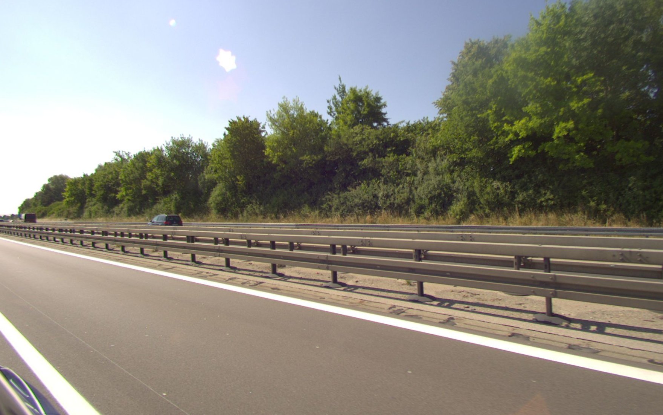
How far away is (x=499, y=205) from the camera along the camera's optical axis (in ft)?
75.7

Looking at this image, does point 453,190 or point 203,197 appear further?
point 203,197

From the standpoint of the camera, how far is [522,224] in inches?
820

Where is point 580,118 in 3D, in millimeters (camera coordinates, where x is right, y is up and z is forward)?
(15193, 5250, 22976)

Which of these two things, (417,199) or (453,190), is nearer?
(453,190)

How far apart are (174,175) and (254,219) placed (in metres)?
18.8

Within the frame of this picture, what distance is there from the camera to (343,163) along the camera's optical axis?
33.3 meters

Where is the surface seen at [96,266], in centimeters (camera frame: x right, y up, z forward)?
(-748, -182, 1196)

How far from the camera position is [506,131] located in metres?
21.8

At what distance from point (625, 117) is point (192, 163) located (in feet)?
158

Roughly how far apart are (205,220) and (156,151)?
20.1 meters

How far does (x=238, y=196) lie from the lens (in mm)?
42193

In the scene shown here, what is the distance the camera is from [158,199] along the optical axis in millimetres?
58957

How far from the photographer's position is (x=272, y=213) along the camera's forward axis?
37087 millimetres

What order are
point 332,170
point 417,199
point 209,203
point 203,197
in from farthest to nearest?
point 203,197 → point 209,203 → point 332,170 → point 417,199

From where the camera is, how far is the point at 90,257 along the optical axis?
50.3ft

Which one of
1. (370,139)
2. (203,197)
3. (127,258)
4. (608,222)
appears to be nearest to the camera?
(127,258)

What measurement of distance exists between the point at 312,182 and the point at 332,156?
344cm

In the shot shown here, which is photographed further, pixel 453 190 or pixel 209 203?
pixel 209 203

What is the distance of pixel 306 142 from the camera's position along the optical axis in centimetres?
3611

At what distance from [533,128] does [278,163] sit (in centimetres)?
2272

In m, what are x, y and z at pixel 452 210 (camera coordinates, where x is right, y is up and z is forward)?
(7.81, -0.20, 24.26)

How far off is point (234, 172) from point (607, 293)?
43.0 meters
